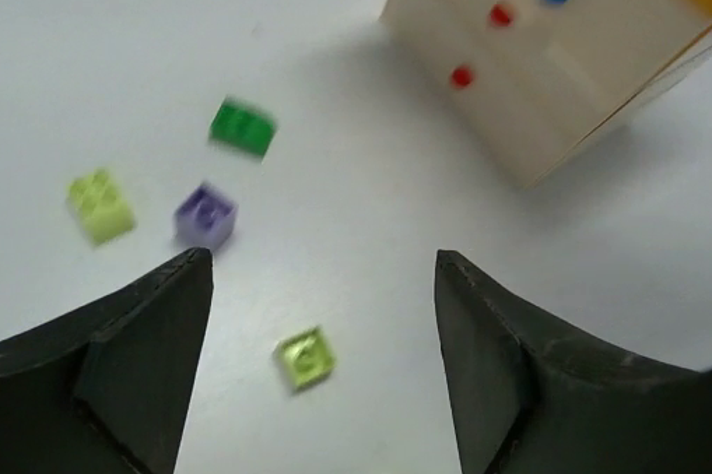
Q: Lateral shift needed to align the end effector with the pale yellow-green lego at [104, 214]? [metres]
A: left by 0.164
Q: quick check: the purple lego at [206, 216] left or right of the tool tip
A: left
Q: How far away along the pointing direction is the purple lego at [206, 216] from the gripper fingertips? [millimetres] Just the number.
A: 154
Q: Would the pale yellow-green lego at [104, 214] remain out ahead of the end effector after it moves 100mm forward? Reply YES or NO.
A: YES
